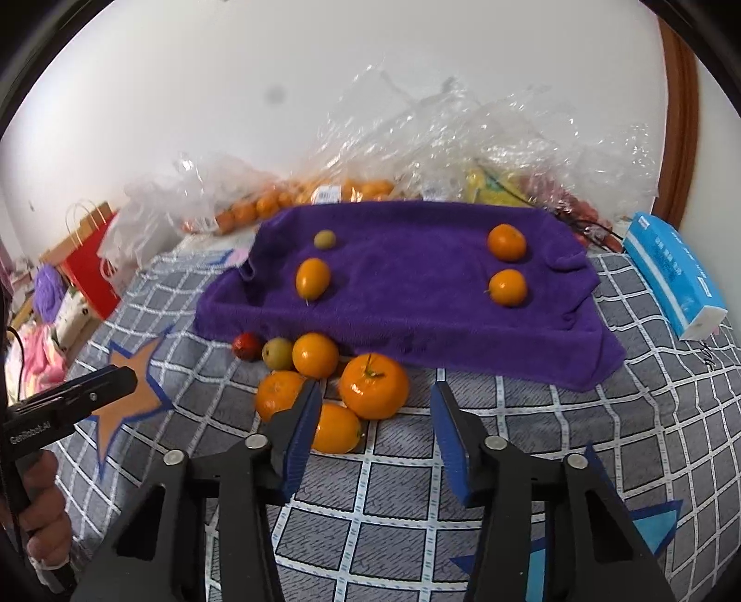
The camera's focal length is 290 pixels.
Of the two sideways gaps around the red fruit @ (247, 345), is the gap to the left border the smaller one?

yes

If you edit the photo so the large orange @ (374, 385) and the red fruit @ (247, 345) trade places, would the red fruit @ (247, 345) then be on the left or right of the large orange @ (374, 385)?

right

